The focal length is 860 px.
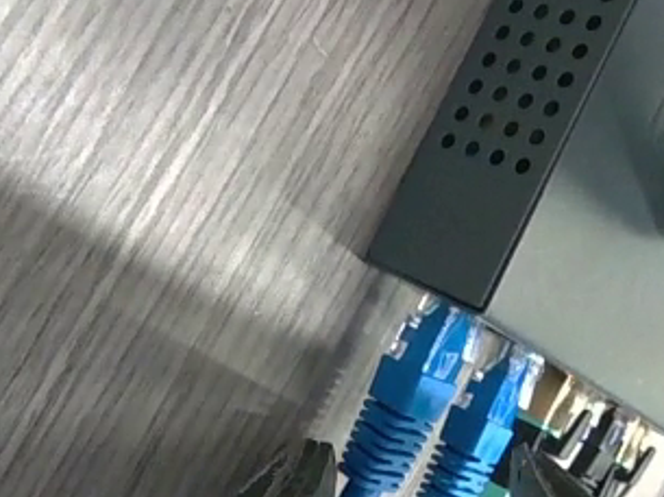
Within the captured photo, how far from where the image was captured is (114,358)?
0.12 meters

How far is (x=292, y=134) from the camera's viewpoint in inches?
4.92

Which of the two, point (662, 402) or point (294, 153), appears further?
point (662, 402)

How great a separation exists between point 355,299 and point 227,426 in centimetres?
3.1

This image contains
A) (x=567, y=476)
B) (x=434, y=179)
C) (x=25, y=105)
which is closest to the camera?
(x=25, y=105)

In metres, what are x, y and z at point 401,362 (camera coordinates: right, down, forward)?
(0.012, 0.019, 0.142)

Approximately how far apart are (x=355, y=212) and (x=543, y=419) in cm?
7.1

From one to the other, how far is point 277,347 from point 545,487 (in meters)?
0.05

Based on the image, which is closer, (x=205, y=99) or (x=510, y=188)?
(x=205, y=99)

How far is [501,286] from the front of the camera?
13.2cm

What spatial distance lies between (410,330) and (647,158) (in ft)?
0.18

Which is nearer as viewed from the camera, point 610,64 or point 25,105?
point 25,105

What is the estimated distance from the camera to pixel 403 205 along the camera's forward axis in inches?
5.66

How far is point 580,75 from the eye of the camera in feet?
0.44

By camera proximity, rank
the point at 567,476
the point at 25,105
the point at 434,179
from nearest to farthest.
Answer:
the point at 25,105 → the point at 567,476 → the point at 434,179

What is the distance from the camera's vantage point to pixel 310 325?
0.14 metres

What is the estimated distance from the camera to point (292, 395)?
0.469 feet

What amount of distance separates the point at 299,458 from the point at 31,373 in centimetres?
4.3

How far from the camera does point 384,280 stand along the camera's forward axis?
151mm

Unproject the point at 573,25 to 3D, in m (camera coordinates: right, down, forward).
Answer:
(0.039, -0.035, 0.137)

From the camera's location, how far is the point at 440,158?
14.3 cm

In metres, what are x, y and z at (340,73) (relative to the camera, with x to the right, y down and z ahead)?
(0.002, -0.025, 0.128)

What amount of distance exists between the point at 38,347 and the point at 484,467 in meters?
0.09
